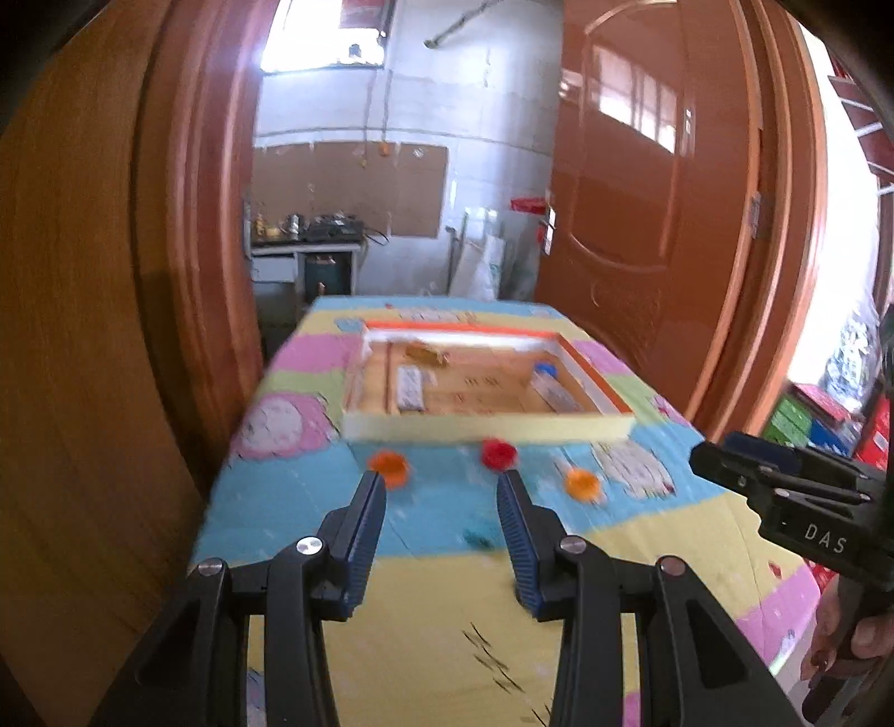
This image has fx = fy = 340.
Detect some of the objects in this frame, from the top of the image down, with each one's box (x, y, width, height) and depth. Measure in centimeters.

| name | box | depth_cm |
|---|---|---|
| white plastic bag | [448, 235, 57, 66] | 161.6 |
| yellow plastic object | [405, 342, 43, 25] | 44.3 |
| clear plastic bottle | [530, 362, 53, 51] | 39.3 |
| white rectangular object | [396, 366, 29, 46] | 36.1 |
| red round object | [481, 438, 37, 34] | 29.2 |
| orange round object | [367, 450, 43, 39] | 26.7 |
| orange round object | [564, 468, 38, 34] | 26.3 |

